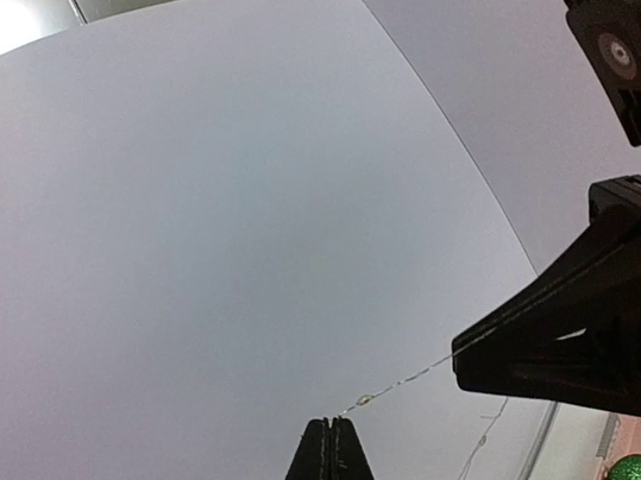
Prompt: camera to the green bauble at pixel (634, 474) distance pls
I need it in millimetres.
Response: 344 millimetres

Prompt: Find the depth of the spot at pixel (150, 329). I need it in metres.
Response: 0.351 metres

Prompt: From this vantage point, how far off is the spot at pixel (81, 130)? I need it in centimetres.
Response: 36.1 centimetres

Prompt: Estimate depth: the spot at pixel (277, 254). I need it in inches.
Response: 17.6 inches

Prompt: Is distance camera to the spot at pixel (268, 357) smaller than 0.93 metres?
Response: yes

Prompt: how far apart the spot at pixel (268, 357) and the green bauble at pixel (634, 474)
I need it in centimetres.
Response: 48.8 centimetres

